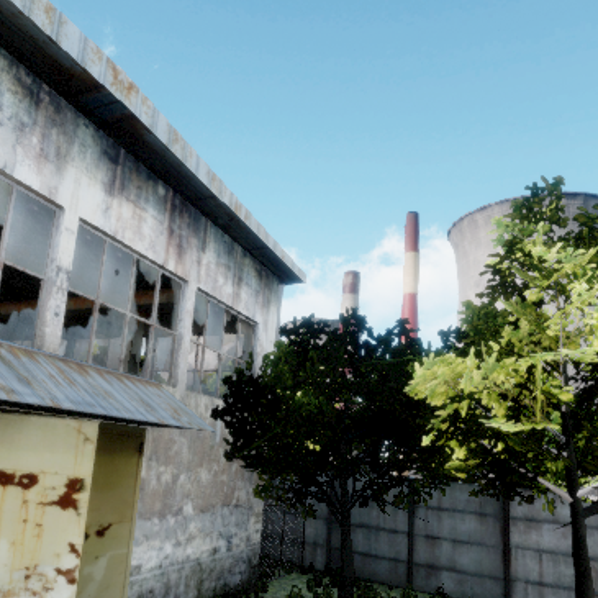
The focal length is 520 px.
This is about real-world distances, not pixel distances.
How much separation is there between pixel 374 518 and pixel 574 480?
9.14 metres

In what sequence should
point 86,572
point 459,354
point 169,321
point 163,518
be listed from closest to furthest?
point 86,572 → point 163,518 → point 169,321 → point 459,354

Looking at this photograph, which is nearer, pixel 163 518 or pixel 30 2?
pixel 30 2

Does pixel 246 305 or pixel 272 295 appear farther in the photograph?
pixel 272 295

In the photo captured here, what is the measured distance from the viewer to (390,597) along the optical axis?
15201 millimetres

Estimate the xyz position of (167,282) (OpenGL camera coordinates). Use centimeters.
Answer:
(-491, 55, -1891)

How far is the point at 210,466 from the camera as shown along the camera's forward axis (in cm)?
1301

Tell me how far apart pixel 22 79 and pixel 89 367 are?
4.90 metres

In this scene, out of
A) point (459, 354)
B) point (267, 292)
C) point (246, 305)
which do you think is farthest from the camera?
point (459, 354)

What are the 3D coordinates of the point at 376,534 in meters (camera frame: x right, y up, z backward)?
(2.64, -8.46, -18.56)

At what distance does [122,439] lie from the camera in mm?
9854

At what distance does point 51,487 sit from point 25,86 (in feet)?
21.2

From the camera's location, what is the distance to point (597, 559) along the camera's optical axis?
16.5 metres

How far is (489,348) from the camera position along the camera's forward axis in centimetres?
1262

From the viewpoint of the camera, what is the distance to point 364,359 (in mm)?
13030

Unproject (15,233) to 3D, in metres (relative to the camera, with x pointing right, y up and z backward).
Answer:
(-8.79, 2.00, -15.30)

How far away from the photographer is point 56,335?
8527 millimetres

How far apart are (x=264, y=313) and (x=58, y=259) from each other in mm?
8599

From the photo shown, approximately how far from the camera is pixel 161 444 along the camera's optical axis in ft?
36.4

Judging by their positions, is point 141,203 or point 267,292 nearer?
point 141,203

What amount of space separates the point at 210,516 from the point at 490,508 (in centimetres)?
976

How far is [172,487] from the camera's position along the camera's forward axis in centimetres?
1140

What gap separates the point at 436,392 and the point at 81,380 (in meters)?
6.93
